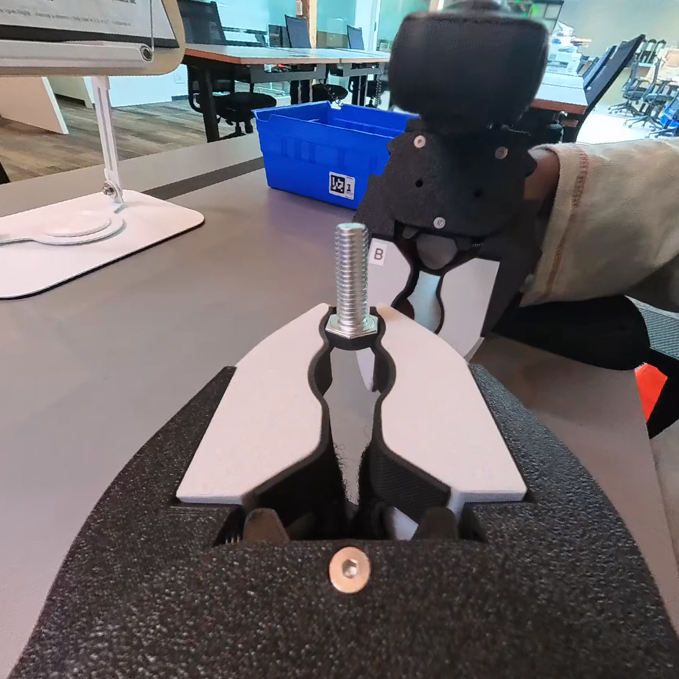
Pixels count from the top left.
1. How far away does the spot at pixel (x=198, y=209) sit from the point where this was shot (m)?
Its depth is about 0.458 m.
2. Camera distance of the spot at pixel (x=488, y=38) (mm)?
The spot at pixel (x=488, y=38) sits about 87 mm away.
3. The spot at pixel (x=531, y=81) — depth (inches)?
Around 3.6 in.
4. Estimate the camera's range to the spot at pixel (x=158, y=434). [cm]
About 7.8 cm from the camera.
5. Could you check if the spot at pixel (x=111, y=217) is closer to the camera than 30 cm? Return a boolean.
False
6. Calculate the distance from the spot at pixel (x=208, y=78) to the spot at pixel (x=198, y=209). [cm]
238.7 cm
